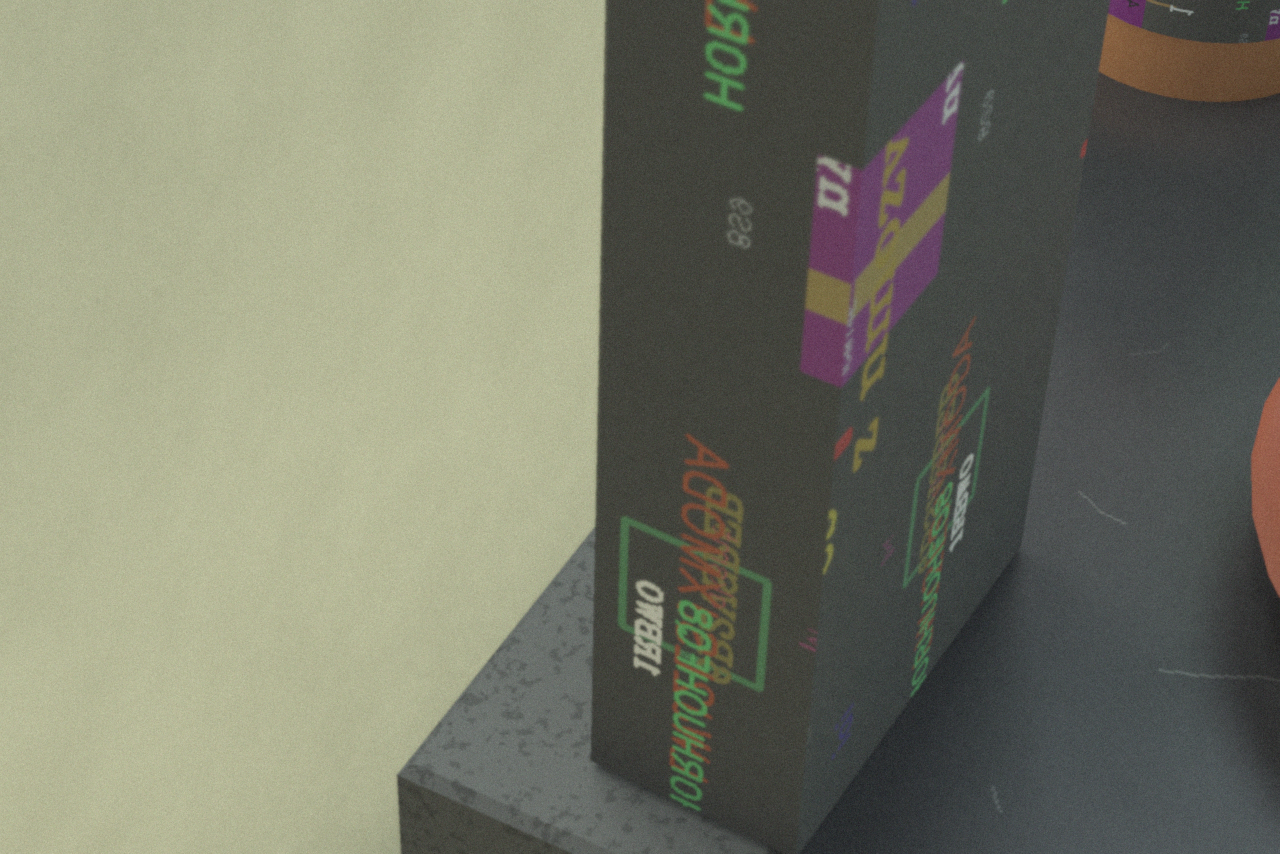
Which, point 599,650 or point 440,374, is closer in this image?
point 599,650

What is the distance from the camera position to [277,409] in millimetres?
974

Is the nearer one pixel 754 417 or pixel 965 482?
pixel 754 417

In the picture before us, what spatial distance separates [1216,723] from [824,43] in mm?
174

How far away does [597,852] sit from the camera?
1.472 ft

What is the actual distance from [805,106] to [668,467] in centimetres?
7.3

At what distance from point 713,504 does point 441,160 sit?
631 millimetres

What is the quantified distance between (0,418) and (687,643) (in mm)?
437

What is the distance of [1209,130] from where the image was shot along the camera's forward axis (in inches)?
23.31

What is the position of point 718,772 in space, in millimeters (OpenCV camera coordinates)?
(12, 54, 443)

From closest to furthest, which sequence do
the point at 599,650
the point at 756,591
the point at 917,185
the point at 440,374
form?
the point at 917,185 < the point at 756,591 < the point at 599,650 < the point at 440,374

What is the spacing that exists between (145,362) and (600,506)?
19.16 inches

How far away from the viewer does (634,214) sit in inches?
14.95

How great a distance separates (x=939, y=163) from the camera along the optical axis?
379 millimetres

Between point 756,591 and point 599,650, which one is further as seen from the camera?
point 599,650

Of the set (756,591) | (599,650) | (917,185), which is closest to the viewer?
(917,185)

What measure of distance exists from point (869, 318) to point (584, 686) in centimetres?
11.9

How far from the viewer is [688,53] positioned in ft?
1.17

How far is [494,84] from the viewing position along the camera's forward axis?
3.411 ft

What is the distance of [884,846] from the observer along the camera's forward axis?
449 millimetres

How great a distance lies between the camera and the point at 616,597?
0.43 meters

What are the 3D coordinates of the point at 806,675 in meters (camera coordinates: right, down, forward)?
(0.025, 0.037, 0.417)

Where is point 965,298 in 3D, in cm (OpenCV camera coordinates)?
(4.8, -1.9, 41.3)
